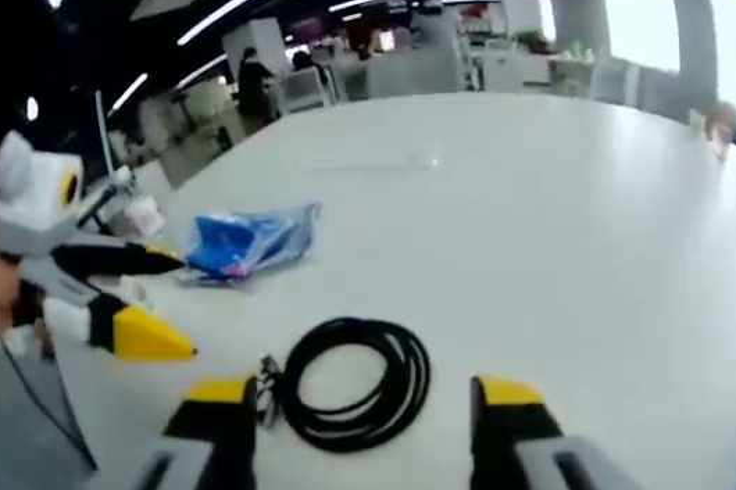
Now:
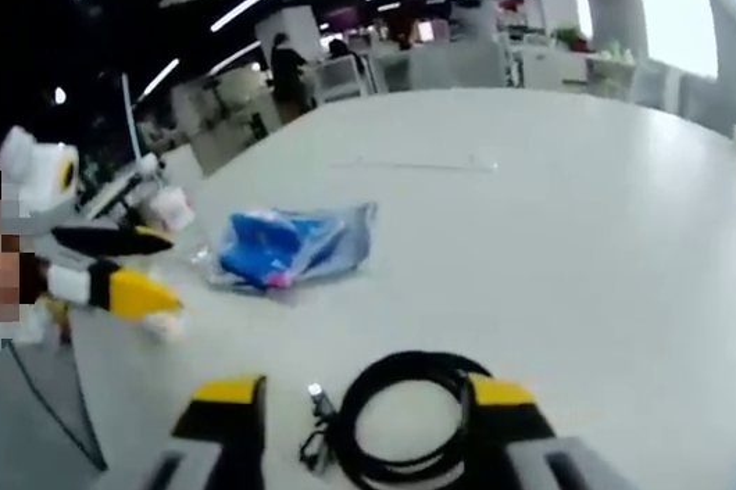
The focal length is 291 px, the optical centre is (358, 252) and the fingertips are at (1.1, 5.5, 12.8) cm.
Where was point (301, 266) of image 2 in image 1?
[255, 258]
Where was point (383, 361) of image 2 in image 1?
[320, 327]
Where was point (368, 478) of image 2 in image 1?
[312, 429]
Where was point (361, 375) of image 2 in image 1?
[302, 340]
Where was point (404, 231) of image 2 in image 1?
[346, 224]
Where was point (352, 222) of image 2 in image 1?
[300, 220]
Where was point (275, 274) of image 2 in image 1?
[234, 266]
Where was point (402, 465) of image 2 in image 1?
[339, 413]
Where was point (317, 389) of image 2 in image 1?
[265, 354]
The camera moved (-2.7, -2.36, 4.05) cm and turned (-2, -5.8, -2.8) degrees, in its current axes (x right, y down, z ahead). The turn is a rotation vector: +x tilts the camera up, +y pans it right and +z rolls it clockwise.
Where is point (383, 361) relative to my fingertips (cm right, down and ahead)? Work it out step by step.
In image 1: (320, 327)
Lens distortion: small
With the camera's turn undone = (320, 327) rotated by (2, 5.8, 2.8) degrees = (347, 314)
Disparity in y = 314 - 361 = -47 px
Pixels from centre = 314 - 252 = 62 px
Depth = (focal length * move down - pixels from centre * move ahead) / disparity = (291 * (-2.36) - 62 * 4.05) / (-47) = (-686.76 - 251.1) / (-47) = -937.86 / (-47) = 20.0 cm
Right of the camera ≈ 1.8 cm
Down from the camera ≈ 7.9 cm
Offset = (right, down, depth) - fingertips = (1.8, 7.9, 20.0) - (1.1, 5.5, 12.8) = (0.7, 2.4, 7.2) cm
Between the fingers? no
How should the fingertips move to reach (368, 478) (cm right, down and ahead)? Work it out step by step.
In image 1: (312, 429)
Lens distortion: too large to triangulate
Depth by eye ≈ 13.8 cm
Right of the camera ≈ 0.6 cm
Down from the camera ≈ 13.8 cm
Offset = (right, down, depth) - fingertips = (0.6, 13.8, 13.8) - (1.1, 5.5, 12.8) = (-0.5, 8.3, 1.0) cm
Between the fingers? no
